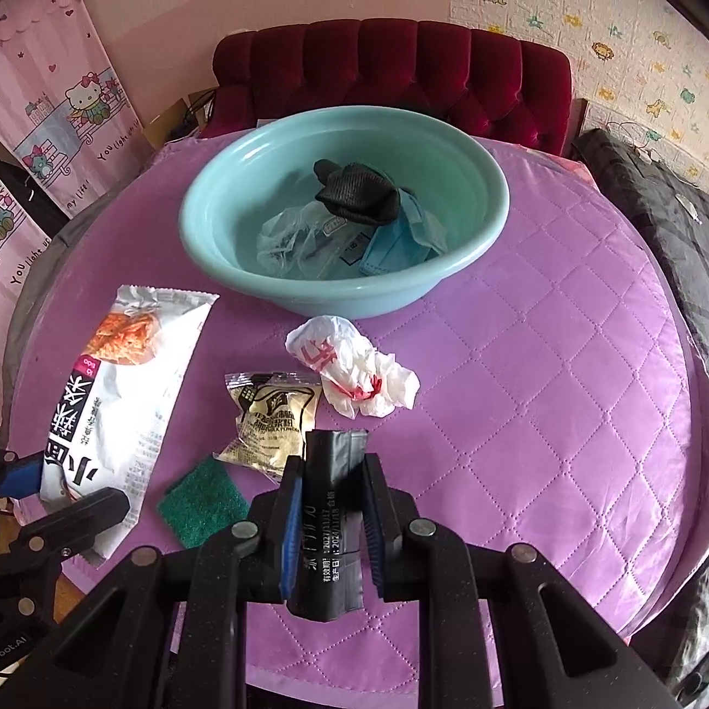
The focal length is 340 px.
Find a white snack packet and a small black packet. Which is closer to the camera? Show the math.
White snack packet: pixel (364, 380), depth ≈ 21.8 cm
Small black packet: pixel (328, 589), depth ≈ 10.3 cm
Comparison: 10.3 < 21.8
Closer: small black packet
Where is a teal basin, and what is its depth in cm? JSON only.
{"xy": [261, 175], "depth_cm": 30.3}
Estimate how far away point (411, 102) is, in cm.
78.0
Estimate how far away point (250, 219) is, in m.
0.31
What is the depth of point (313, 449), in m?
0.11
